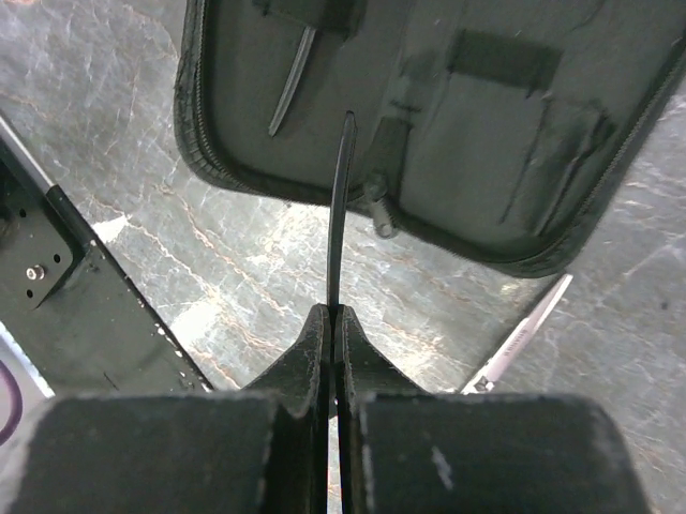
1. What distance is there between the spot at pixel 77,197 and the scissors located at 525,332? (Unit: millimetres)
288
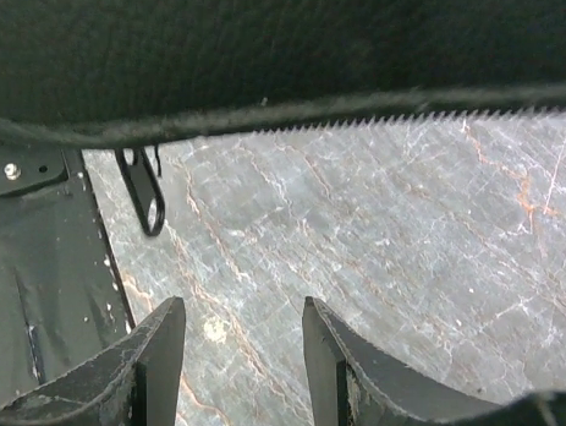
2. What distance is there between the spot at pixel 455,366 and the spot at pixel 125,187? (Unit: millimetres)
257
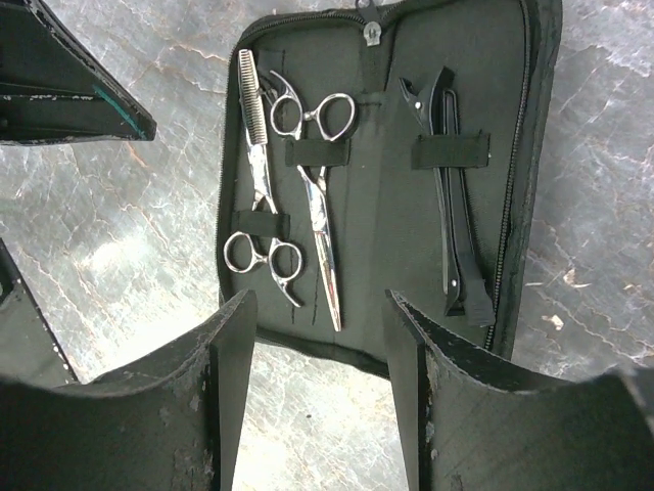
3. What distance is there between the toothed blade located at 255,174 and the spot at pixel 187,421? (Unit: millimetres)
208
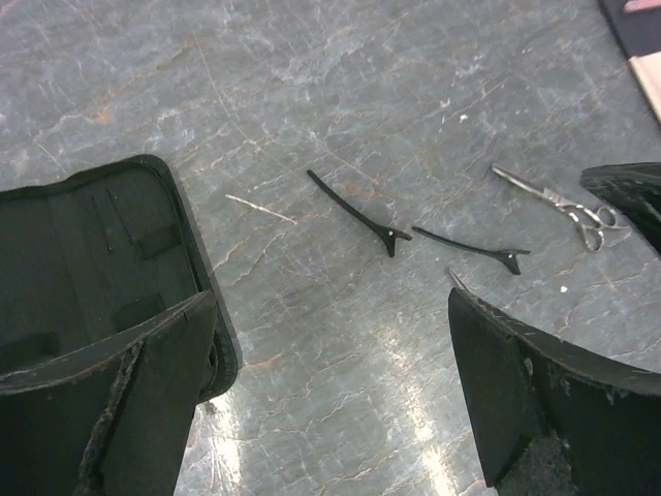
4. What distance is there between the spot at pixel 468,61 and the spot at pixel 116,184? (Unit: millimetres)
377
